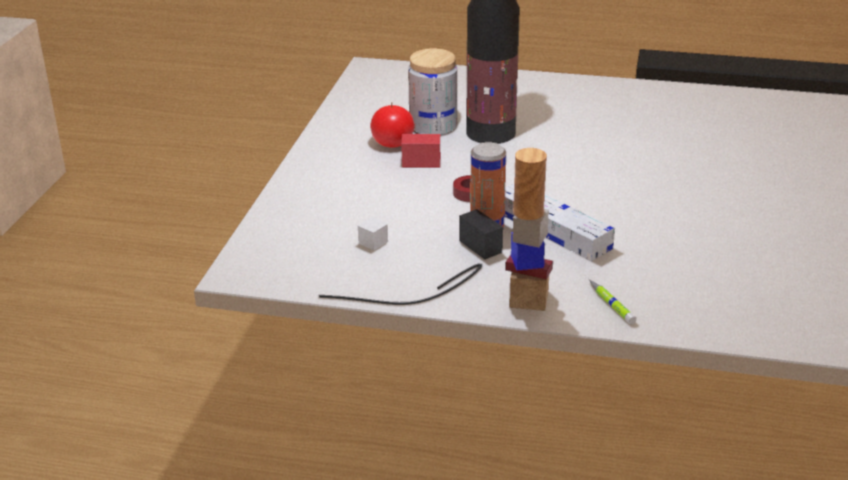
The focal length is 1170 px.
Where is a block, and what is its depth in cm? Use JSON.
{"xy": [481, 234], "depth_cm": 170.2}
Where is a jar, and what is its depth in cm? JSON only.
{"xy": [433, 91], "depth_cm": 200.8}
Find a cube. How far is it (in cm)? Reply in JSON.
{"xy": [527, 255], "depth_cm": 156.3}
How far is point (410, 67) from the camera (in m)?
2.02
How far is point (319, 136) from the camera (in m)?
2.06
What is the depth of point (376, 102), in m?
2.18
